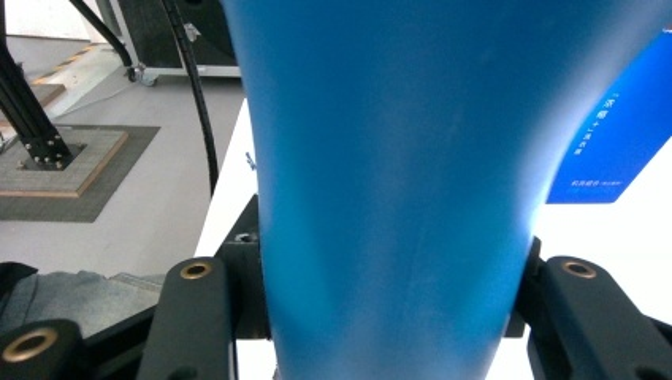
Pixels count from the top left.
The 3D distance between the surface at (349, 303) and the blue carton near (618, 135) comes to 31cm.
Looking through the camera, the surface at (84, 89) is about 193cm away.
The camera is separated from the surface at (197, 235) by 118cm.
